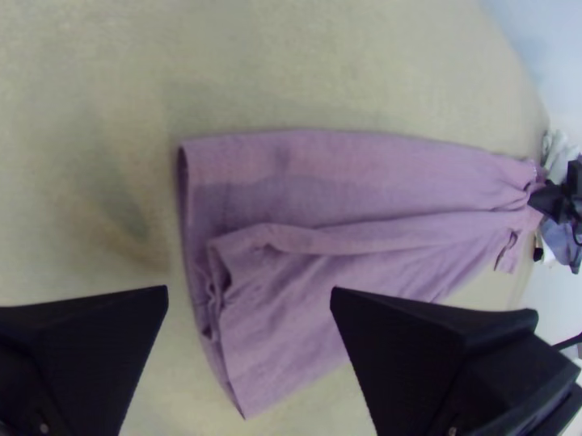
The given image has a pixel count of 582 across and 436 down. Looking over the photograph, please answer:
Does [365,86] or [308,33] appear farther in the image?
[365,86]

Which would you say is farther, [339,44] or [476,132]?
[476,132]

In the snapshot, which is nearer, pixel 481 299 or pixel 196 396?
pixel 196 396

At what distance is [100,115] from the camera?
0.302ft

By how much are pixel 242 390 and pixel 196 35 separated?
8.22 inches

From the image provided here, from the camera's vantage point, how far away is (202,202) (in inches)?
4.73

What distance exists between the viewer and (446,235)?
219mm

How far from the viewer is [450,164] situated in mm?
216

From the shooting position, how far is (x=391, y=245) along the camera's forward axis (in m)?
0.15

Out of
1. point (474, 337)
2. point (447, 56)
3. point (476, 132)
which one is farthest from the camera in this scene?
point (476, 132)

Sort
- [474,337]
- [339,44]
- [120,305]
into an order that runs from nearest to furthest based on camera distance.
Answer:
[474,337] → [120,305] → [339,44]

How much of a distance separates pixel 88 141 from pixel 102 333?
0.08 meters

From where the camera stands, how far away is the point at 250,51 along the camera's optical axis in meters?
0.12

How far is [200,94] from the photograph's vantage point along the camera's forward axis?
0.11 meters

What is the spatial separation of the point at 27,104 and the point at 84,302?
0.10 m

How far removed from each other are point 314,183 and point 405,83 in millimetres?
108

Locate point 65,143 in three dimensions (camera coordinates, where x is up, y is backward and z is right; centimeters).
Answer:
(3.3, -8.7, -9.4)

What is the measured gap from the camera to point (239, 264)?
122 millimetres

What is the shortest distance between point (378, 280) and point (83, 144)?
0.570 ft

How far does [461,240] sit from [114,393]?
0.29m

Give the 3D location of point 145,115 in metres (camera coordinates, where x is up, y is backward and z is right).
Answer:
(0.045, -0.102, -0.061)

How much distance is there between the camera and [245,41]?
0.12m

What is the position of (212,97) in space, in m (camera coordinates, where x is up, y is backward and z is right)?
(0.055, -0.114, -0.034)
